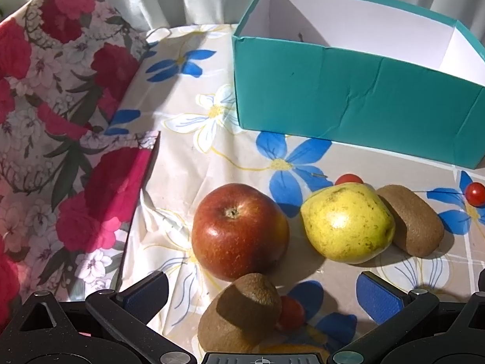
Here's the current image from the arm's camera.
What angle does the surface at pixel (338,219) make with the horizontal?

35 deg.

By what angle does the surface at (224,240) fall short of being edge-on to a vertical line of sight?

66 deg.

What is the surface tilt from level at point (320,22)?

90 deg.

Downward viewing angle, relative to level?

54 deg.

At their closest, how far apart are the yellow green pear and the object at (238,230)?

1.2 centimetres.

